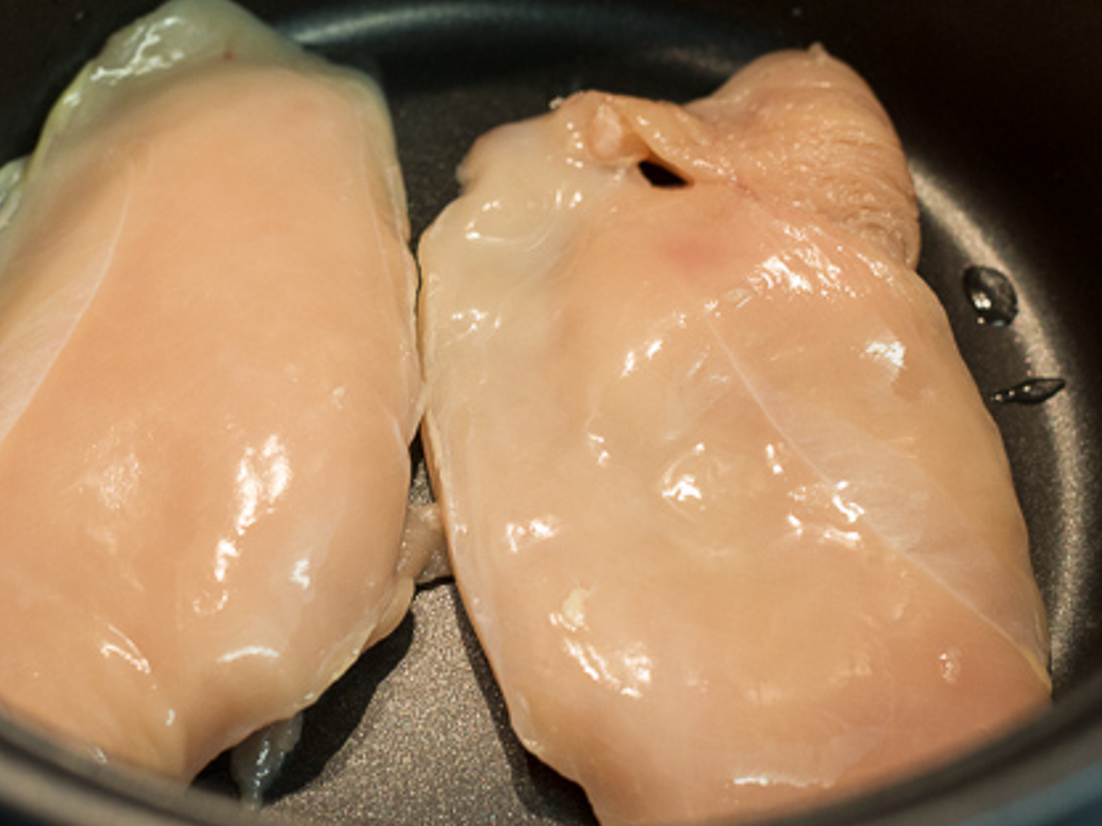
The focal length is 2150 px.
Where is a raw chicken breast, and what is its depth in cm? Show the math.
Pixel: (165, 403)
Edges: (75, 742), (266, 27)
Size in pixels = √((266 - 75)² + (742 - 27)²) = 740 px
Actual size ≈ 15.3 cm
Distance = focal length · actual size / size in pixels = 2150 · 15.3 / 740 = 44.5 cm
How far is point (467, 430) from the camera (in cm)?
46.1
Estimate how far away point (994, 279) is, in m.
0.515
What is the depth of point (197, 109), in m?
0.495
